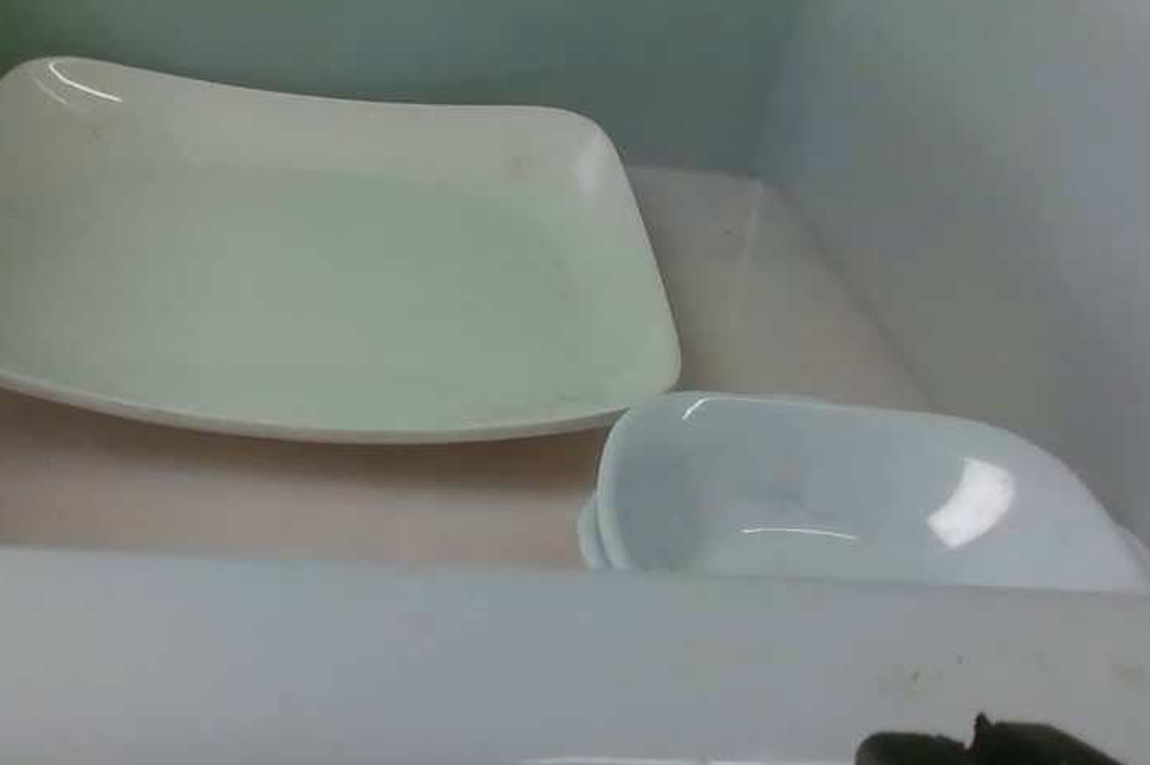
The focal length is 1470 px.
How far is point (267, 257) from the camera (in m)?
0.50
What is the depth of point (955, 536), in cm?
37.4
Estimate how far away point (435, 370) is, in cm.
45.2
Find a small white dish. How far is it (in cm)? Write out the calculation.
Pixel: (753, 485)
Opposite edges: (599, 479), (1097, 501)
Apparent size = √((1097 − 599)² + (501 − 479)²) = 498 px
Real size ≈ 11.9 cm
Distance = focal length × real size ÷ apparent size = 1470 × 11.9 ÷ 498 = 35.1 cm
